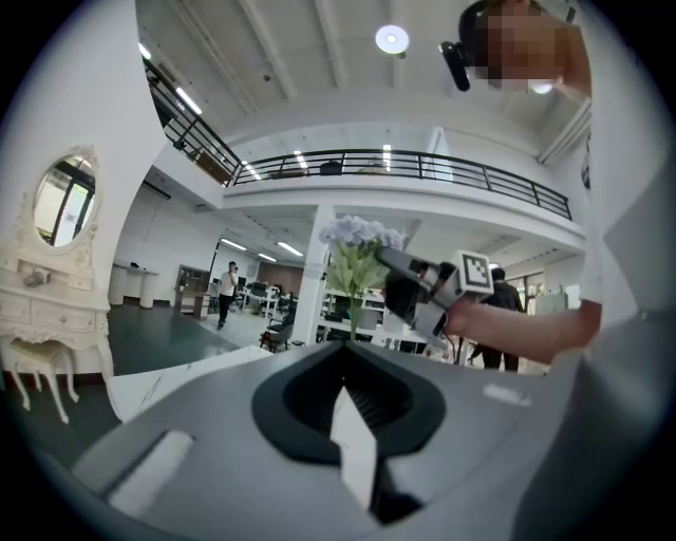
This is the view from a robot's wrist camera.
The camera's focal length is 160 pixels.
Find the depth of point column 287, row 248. The depth is 501 centimeters.
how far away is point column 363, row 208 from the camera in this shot 225 centimeters or so.
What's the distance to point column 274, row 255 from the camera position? Looks like 608 centimeters.
